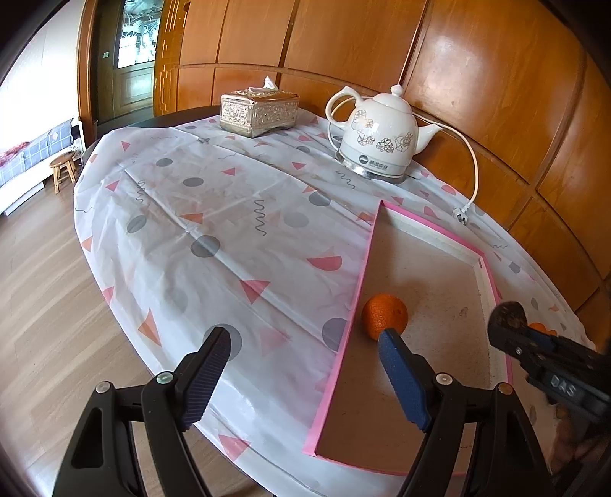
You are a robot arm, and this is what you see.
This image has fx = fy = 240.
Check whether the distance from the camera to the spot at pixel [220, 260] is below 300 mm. yes
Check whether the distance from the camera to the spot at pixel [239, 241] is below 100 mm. no
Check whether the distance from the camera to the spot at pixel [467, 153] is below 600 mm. yes
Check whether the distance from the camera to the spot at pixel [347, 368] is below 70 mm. no
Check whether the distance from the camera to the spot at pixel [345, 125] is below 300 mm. no
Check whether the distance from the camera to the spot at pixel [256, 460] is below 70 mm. no
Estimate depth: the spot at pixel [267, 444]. 128 mm
